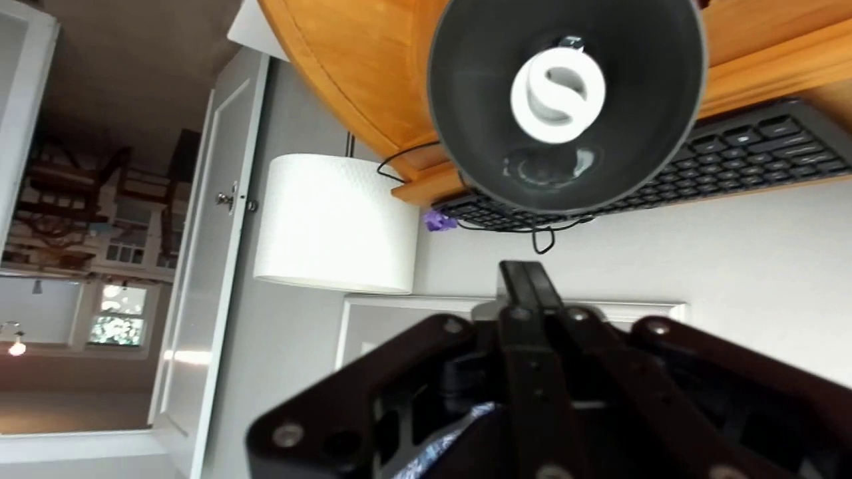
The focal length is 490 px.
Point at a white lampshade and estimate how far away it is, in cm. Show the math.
Location: (339, 223)
Edge pixels: (262, 212), (417, 232)
Apparent size = sqrt((417 - 262)^2 + (232 - 212)^2) = 156 px
Real size: about 29.9 cm
Distance = focal length * real size / apparent size = 490 * 29.9 / 156 = 93.9 cm
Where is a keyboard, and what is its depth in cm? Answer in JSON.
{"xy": [739, 156], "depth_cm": 39.1}
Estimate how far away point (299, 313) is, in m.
1.60
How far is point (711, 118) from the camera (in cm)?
36.4
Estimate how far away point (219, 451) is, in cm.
191.6
